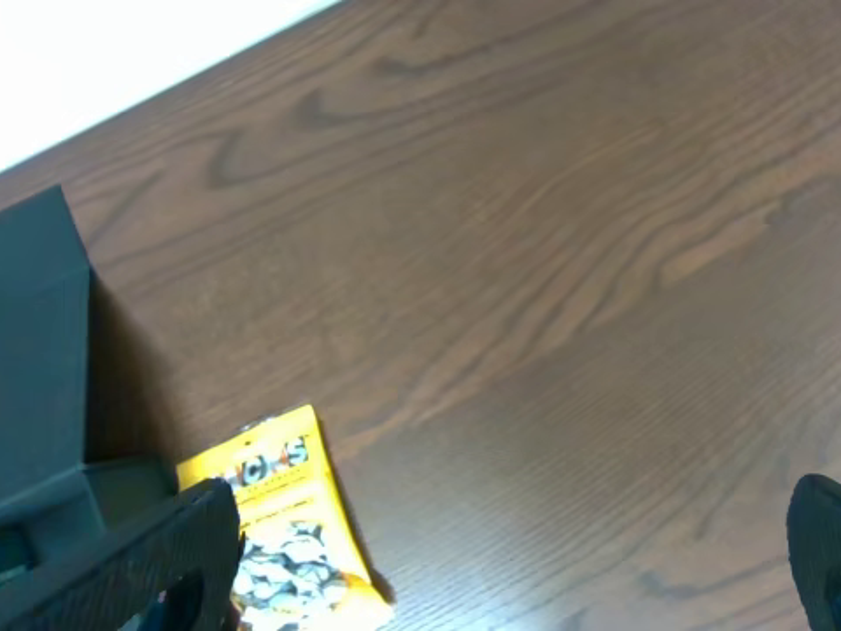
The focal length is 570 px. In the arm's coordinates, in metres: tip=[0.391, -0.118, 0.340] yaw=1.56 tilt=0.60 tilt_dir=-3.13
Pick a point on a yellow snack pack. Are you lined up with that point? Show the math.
Yellow snack pack: at (302, 584)
Where the gripper would land if lowered straight down: (512, 433)
Gap right in the image ~ -0.150 m
Gap up in the image ~ -0.108 m
Image right, in the arm's axes = (cos(yaw), sin(yaw)) = (cos(1.56), sin(1.56)) = (0.011, 1.000)
Image up, in the arm's axes = (-sin(yaw), cos(yaw)) = (-1.000, 0.011)
Move = gap right * image right + gap up * image up = -0.150 * (0.011, 1.000) + (-0.108) * (-1.000, 0.011) = (0.106, -0.151) m
Goal = tip + move = (0.391, -0.118) + (0.106, -0.151) = (0.497, -0.269) m
Length of the move = sqrt(0.106**2 + (-0.151)**2) = 0.184 m
Lined up (within 0.02 m)? 0.184 >= 0.02, so no
